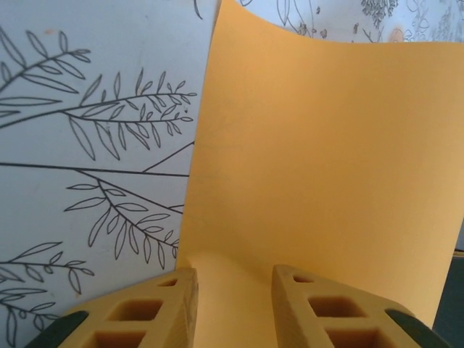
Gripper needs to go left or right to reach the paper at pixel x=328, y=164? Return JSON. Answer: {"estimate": "right"}
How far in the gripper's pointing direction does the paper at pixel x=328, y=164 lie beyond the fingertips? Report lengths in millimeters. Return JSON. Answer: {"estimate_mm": 25}
